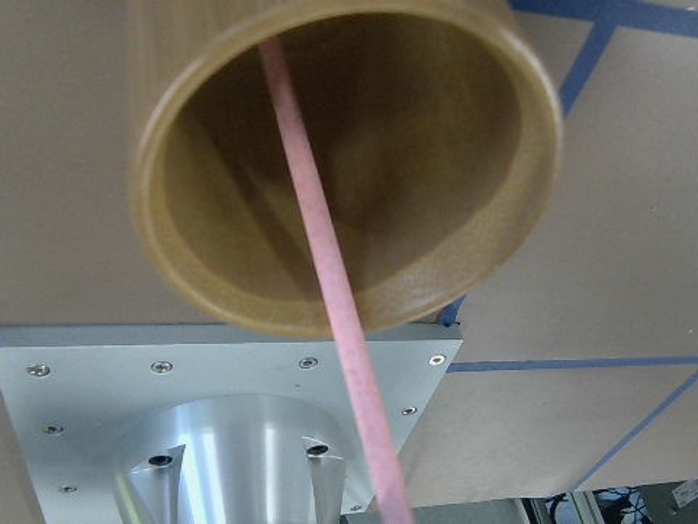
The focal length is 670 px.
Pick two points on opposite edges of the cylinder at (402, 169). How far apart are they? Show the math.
True size ≈ 7.7 cm
Edge pixels: (137, 169), (556, 169)
Size in pixels = 556 − 137 = 419 px
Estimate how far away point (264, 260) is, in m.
0.160
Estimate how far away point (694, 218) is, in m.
0.358
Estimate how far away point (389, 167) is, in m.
0.170
